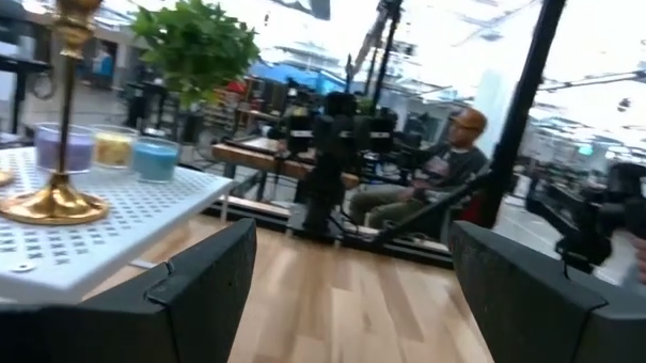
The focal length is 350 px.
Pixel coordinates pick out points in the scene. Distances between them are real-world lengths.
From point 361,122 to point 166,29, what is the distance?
0.443 m

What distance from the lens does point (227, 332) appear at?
81 millimetres

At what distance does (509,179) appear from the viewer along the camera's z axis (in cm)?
81.7

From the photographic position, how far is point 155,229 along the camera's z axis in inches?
11.44

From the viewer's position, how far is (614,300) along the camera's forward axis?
0.059 meters

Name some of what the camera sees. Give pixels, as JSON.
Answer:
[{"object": "seated person", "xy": [442, 179]}]

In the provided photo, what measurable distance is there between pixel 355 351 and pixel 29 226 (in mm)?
363

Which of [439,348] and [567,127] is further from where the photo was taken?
[567,127]

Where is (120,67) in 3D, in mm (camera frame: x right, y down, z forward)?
(-2160, -1211, 3679)

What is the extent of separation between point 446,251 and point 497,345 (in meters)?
0.898

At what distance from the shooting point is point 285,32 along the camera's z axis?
396.1 centimetres

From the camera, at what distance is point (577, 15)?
11.681ft

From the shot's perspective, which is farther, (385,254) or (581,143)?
(581,143)

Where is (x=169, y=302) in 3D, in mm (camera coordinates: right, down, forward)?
(-27, 21, 61)

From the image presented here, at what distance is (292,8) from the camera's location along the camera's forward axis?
12.797 ft

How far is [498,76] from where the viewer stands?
4.260m

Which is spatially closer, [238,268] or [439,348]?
[238,268]

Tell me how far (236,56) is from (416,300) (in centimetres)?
62.5
